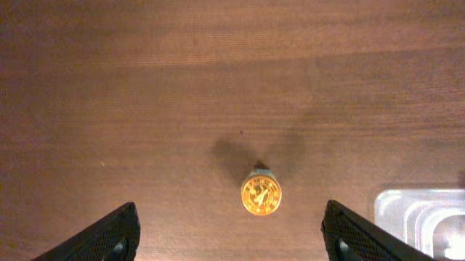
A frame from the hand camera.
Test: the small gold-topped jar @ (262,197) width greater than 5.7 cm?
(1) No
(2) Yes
1
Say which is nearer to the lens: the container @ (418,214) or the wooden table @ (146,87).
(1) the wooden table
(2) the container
2
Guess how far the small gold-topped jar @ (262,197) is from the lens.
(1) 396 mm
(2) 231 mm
2
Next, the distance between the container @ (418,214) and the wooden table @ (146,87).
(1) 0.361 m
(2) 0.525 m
1
